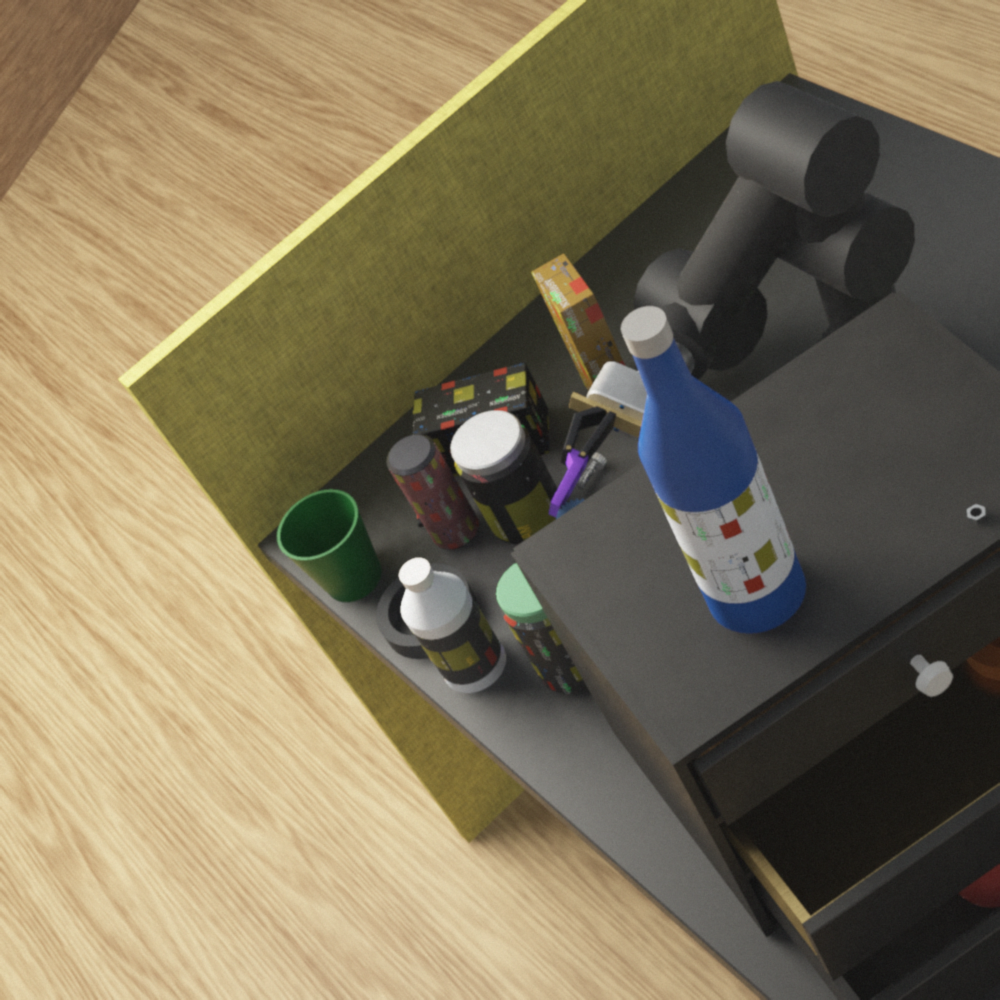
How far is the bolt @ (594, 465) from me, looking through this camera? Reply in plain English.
1.90 meters.
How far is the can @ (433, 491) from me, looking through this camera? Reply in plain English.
1.84 meters.
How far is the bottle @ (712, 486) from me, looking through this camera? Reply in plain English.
1.24 meters.
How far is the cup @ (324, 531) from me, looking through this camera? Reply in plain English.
1.93 meters.
